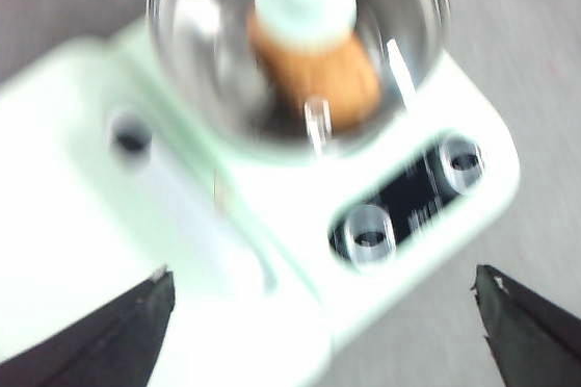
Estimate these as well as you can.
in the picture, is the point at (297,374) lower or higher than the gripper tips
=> In the picture, the point at (297,374) appears lower than the gripper tips.
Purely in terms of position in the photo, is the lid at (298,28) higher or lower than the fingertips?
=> In the photo, the lid at (298,28) appears higher than the fingertips.
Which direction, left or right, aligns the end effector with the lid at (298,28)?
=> I'm going with left.
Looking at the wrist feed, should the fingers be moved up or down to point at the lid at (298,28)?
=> Up, in its own frame.
